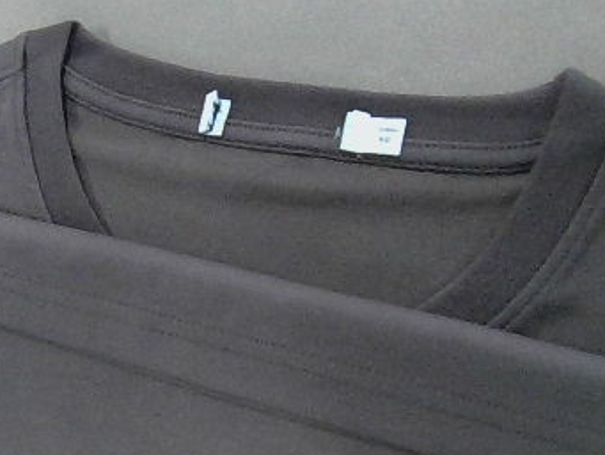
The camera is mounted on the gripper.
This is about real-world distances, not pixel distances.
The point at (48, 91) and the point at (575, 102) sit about 7 inches from each other.
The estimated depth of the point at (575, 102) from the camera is 10 inches.
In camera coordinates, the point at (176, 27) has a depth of 11 inches.
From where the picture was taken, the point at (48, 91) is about 12 inches away.
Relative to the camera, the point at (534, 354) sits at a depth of 10 inches.
